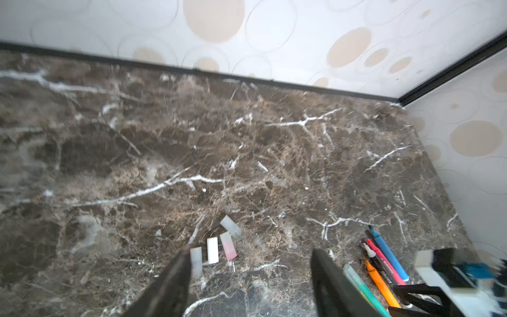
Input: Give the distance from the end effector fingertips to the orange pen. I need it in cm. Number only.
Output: 40.6
